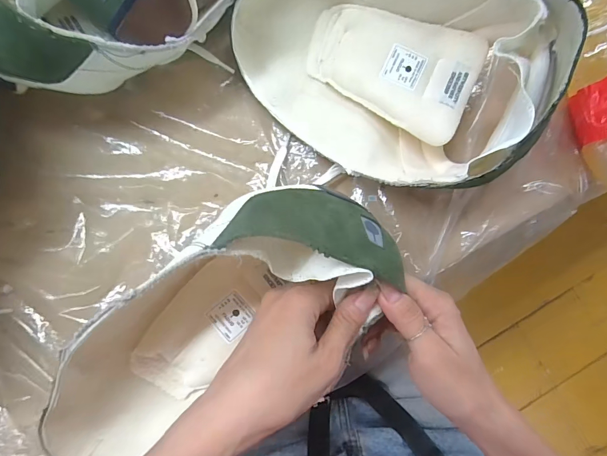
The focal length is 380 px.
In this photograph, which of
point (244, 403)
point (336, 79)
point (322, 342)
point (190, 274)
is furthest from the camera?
point (336, 79)

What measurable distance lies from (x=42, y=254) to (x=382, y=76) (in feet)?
0.99

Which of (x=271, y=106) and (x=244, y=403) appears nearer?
(x=244, y=403)

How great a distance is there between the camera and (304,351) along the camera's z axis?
0.22 m

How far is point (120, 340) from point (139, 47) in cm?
19.5

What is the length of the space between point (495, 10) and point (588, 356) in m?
1.09

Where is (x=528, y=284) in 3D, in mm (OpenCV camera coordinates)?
(628, 157, 1005)

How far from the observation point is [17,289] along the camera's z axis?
0.30 meters

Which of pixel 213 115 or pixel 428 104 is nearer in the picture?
pixel 428 104

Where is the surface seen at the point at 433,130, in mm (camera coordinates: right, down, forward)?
(101, -75, 284)

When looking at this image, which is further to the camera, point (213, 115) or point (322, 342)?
point (213, 115)

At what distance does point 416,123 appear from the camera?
0.939 ft

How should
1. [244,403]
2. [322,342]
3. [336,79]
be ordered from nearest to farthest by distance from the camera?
[244,403]
[322,342]
[336,79]

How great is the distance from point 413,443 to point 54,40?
44.4 centimetres

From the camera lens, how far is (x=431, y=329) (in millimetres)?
239

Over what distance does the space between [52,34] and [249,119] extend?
5.42 inches

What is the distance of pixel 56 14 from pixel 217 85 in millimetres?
135

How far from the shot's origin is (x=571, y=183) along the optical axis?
0.31 meters

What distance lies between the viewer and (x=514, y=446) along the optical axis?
232 millimetres

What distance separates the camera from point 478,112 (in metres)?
0.32

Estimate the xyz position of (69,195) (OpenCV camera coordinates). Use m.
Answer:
(-0.186, -0.025, 0.313)

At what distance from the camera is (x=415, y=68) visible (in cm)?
29.2

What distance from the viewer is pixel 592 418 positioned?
37.82 inches
